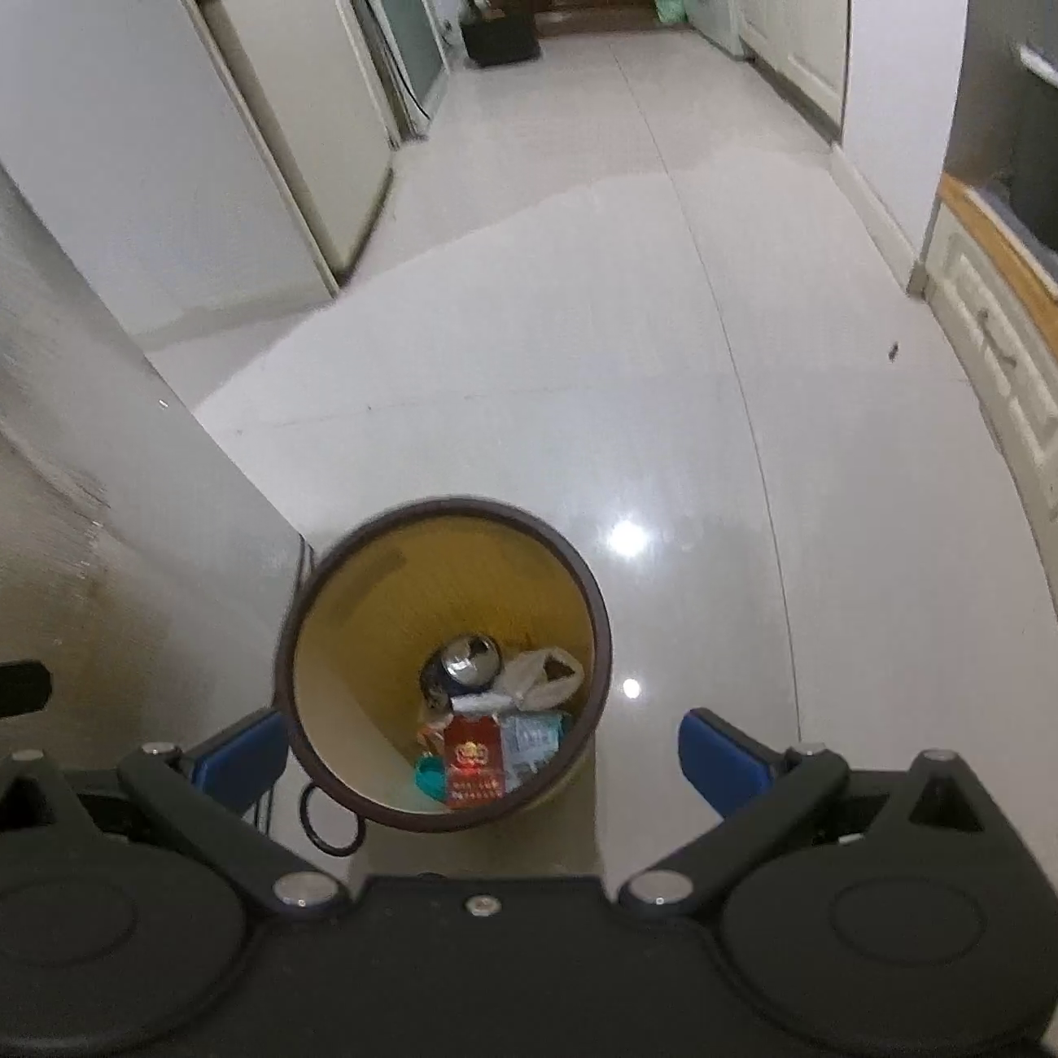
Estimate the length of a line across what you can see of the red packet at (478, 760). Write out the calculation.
Actual size ≈ 5.2 cm
Edge pixels: (445, 762), (502, 760)
Apparent size = √((502 − 445)² + (762 − 760)²) = 57 px
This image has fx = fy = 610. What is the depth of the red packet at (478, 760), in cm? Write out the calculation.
Distance from the camera = focal length × actual size / apparent size = 610 × 5.2 / 57 = 55.6 cm
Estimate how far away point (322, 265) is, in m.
1.005
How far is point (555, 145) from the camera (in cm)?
120.9
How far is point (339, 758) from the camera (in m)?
0.448
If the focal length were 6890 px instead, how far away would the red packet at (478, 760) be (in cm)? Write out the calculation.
Distance from the camera = focal length × actual size / apparent size = 6890 × 5.2 / 57 = 628.6 cm
